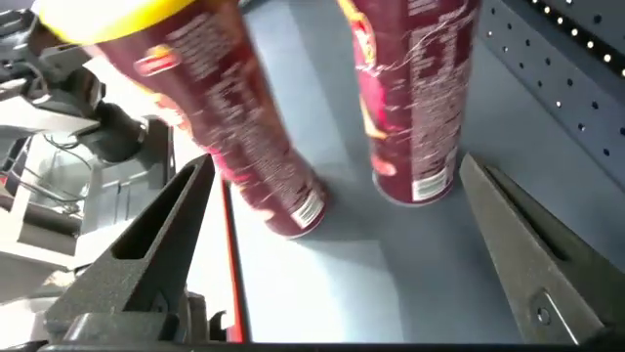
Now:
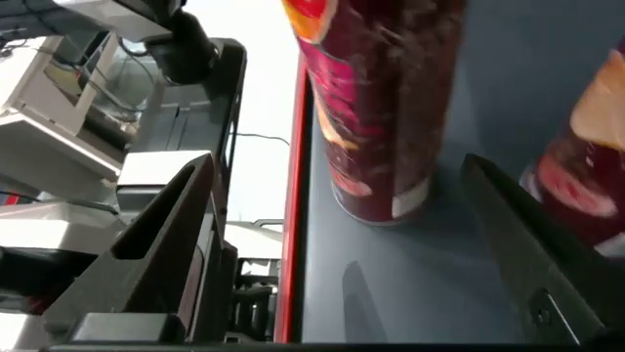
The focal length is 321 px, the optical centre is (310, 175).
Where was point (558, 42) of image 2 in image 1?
hidden
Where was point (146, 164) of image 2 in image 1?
[98, 241]
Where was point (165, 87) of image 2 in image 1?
[102, 169]
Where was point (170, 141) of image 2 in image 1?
[118, 213]
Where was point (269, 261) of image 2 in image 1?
hidden
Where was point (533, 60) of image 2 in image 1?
hidden
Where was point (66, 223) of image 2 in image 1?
[34, 314]
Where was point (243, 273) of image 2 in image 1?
[223, 326]
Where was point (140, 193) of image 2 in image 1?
hidden
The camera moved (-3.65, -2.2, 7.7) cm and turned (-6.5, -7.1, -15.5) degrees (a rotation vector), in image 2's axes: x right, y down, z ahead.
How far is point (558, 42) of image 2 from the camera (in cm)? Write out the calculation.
Match in image 1: hidden, so can't triangulate
Estimated depth ≈ 22.7 cm
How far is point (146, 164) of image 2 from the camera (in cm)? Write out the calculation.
Match in image 1: (98, 241)
Lens distortion: small
With the camera's turn undone = (98, 241) rotated by (6.5, 7.1, 15.5) degrees = (148, 152)
Parallax in y = 152 - 164 = -12 px
Pixels from centre = 152 - 175 = -23 px
Depth = (focal length * move down - pixels from centre * move ahead) / parallax = (321 * (-2.2) - (-23) * 7.7) / (-12) = (-706.2 - (-177.1)) / (-12) = -529.1 / (-12) = 44.1 cm
